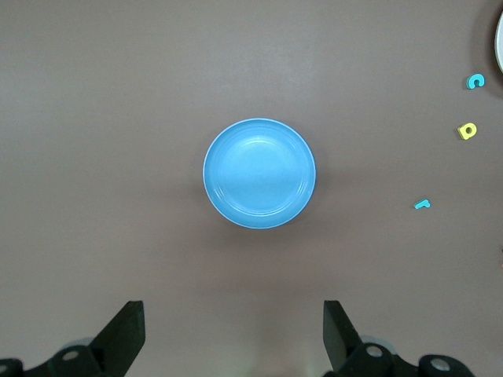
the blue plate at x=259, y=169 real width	7.8 inches
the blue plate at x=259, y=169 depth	21.6 inches
